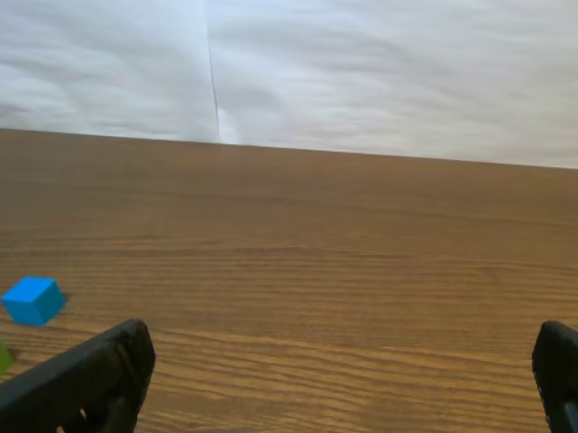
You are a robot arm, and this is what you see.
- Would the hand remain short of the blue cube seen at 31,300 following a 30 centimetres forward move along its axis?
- no
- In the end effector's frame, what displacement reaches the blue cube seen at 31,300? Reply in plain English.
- In the end effector's own frame, reaching the blue cube seen at 31,300 takes a move of 243 millimetres left, 123 millimetres down and 159 millimetres forward.
